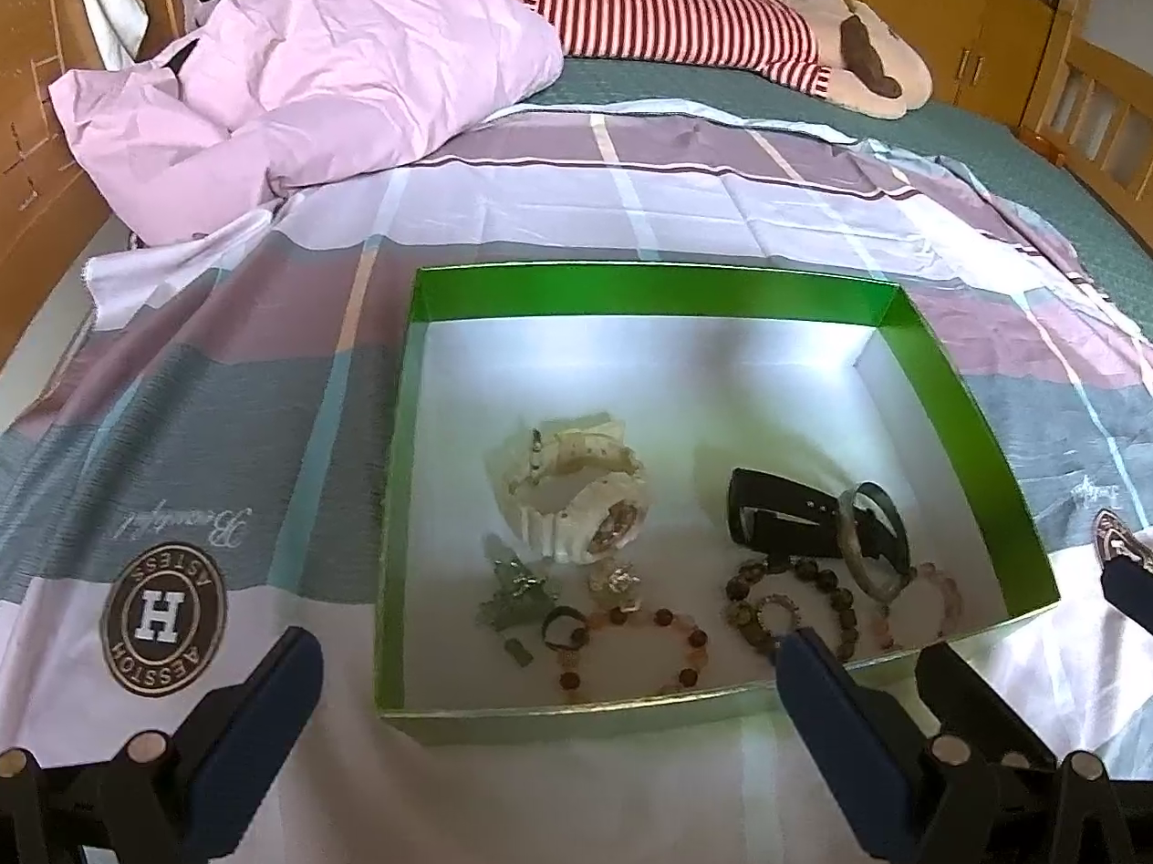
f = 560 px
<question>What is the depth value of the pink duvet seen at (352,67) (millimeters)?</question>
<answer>It's 397 millimeters away.</answer>
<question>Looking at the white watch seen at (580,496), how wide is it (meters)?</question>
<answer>Probably around 0.057 meters.</answer>
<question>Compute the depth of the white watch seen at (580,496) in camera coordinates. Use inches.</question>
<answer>Looks like 8.8 inches.</answer>
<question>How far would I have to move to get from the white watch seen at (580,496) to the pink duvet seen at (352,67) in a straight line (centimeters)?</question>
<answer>I'd say 46.5 centimeters.</answer>
